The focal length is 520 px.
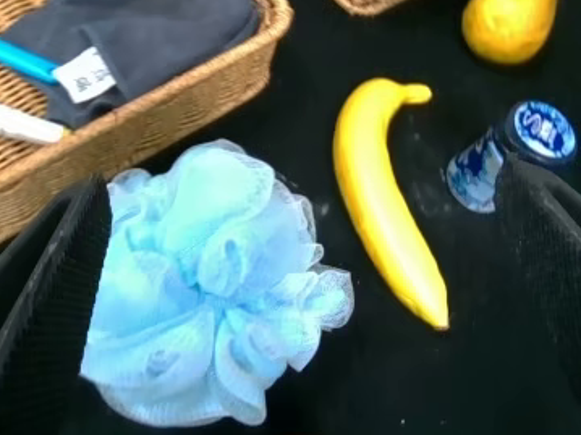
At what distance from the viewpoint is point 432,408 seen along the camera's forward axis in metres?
0.330

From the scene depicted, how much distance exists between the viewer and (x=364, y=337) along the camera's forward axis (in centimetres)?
33.7

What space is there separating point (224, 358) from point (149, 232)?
0.064 m

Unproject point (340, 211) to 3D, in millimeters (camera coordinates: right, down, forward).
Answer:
(34, -5, 365)

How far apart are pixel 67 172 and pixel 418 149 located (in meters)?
0.251

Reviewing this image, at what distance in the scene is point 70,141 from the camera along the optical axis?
0.866 ft

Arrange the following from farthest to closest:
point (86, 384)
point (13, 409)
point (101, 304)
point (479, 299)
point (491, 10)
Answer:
point (491, 10), point (479, 299), point (86, 384), point (101, 304), point (13, 409)

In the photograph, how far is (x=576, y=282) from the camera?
94 mm

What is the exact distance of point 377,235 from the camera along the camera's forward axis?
0.339m

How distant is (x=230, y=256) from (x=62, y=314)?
133 millimetres

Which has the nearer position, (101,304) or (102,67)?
(101,304)

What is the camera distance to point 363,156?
1.151 ft

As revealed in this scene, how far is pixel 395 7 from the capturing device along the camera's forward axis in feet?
1.473

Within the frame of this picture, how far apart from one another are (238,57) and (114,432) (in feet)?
0.737

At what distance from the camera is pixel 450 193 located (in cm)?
39.3

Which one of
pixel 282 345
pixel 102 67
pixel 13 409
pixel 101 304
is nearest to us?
pixel 13 409

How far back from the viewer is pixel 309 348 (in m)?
0.247

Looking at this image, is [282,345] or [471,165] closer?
[282,345]

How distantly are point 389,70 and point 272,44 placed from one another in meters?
0.126

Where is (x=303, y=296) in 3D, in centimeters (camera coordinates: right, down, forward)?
(0.6, 3.7, 24.8)

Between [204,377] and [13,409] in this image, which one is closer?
[13,409]

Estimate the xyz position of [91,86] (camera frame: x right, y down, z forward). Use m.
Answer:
(-0.120, -0.079, 0.307)

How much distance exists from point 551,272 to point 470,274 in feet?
0.922
